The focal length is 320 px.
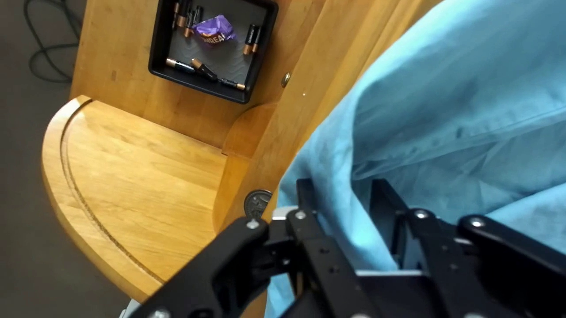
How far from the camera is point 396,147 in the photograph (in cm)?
18.4

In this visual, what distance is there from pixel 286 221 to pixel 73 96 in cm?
62.2

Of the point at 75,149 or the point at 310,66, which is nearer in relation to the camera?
the point at 310,66

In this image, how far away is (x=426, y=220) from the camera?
123 mm

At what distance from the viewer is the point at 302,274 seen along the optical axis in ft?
0.322

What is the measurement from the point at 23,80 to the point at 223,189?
49.69 inches

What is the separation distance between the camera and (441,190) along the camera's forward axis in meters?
0.205

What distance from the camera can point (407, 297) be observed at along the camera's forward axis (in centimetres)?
8.7

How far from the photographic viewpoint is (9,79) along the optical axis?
1283 millimetres

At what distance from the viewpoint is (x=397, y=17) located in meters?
0.176

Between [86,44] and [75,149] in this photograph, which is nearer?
[75,149]

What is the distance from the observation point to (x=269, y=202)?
0.235 metres

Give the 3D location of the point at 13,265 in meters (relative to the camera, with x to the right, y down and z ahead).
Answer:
(-1.314, 0.504, 1.568)

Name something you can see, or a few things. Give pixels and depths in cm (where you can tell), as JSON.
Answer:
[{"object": "blue cloth", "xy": [464, 102]}, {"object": "black tray", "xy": [199, 86], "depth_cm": 56.2}]

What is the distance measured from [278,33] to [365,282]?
52.3 cm

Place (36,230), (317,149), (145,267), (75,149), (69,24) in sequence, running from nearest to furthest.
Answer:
(317,149)
(145,267)
(75,149)
(69,24)
(36,230)

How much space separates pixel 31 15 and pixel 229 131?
1.111 meters

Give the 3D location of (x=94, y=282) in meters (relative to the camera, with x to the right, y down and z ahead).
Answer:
(-0.962, 0.614, 1.637)
